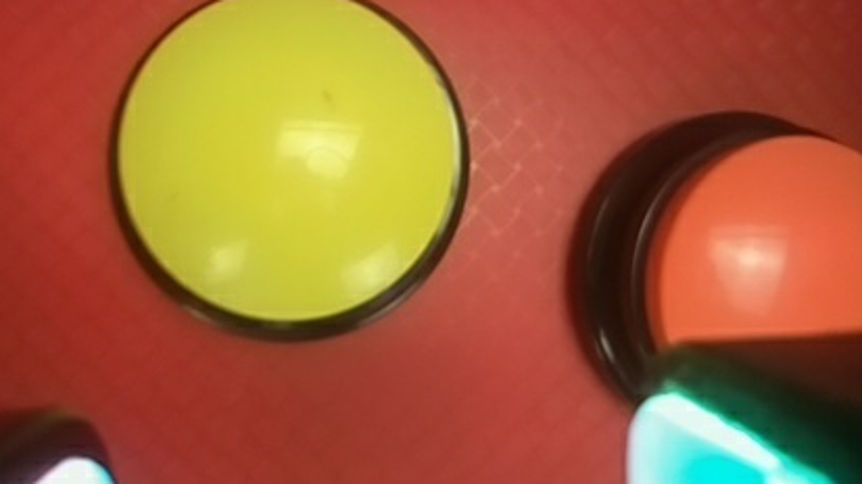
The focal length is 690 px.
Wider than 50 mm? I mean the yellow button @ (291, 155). yes
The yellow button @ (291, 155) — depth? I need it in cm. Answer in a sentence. The depth of the yellow button @ (291, 155) is 14.2 cm.
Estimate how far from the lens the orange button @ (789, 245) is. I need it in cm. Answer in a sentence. The range from the camera to the orange button @ (789, 245) is 15.5 cm.
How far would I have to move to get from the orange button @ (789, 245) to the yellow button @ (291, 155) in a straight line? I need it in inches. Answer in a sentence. The orange button @ (789, 245) and the yellow button @ (291, 155) are 4.5 in apart.
